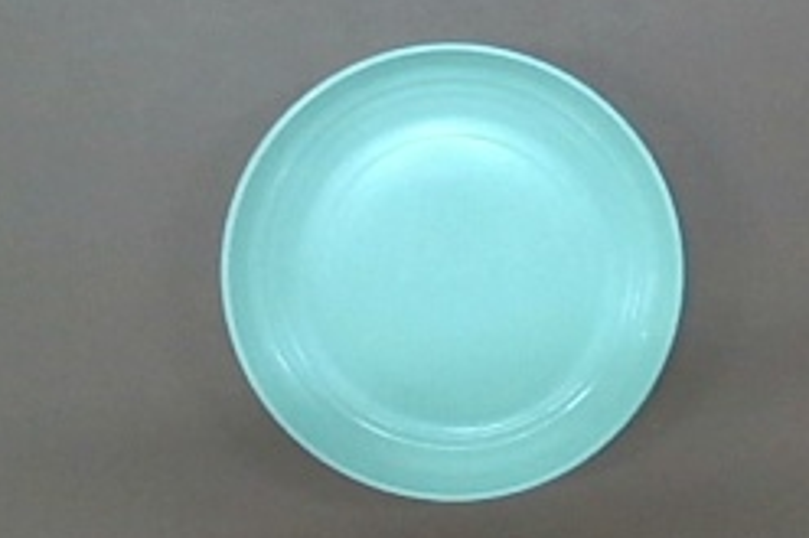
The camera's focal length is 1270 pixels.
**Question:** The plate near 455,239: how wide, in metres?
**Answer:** Just about 0.197 m.

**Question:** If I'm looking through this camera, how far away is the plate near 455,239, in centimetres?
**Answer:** The plate near 455,239 sits about 56.0 cm away.

